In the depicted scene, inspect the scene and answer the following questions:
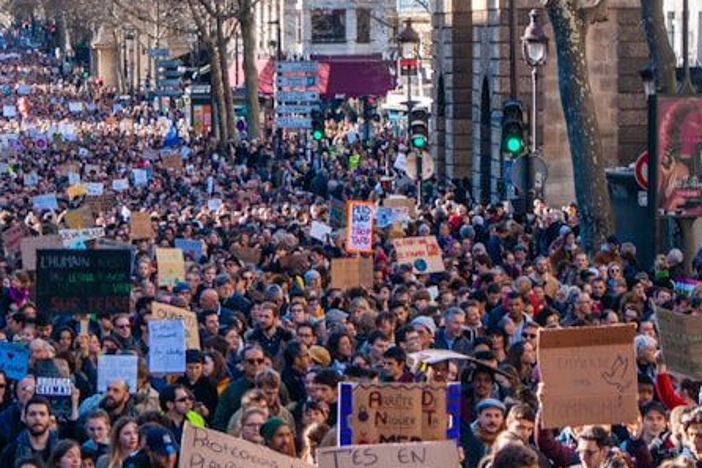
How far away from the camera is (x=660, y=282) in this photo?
74.7 feet

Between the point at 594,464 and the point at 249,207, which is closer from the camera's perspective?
the point at 594,464

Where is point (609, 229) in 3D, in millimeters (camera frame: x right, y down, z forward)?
(3207, -60, 28863)

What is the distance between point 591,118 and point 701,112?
519 centimetres

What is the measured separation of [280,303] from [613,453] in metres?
9.81

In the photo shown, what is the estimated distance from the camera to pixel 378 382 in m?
12.7

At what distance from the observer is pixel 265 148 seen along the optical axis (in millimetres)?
56588

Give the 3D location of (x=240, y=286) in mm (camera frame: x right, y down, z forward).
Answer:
(-1050, 492, 21911)

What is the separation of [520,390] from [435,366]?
2.65ft

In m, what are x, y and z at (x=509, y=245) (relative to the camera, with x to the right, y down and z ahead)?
(1.91, 0.13, 28.11)

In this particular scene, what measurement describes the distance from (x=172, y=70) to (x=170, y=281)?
52994 mm

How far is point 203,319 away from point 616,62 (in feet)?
87.9

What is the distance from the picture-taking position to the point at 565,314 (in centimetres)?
2008

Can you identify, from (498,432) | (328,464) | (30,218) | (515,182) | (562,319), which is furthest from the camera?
(515,182)

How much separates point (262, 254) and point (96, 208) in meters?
9.26

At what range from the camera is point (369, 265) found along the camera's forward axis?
23.2 meters

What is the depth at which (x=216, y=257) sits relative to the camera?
83.2 ft

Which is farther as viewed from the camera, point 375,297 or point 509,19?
point 509,19

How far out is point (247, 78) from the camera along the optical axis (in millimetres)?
64805

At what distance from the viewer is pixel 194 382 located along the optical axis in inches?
596

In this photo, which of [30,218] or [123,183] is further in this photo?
[123,183]

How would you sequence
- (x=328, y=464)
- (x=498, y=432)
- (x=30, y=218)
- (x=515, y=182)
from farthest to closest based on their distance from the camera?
(x=515, y=182)
(x=30, y=218)
(x=498, y=432)
(x=328, y=464)

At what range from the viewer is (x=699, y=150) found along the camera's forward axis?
79.0 ft
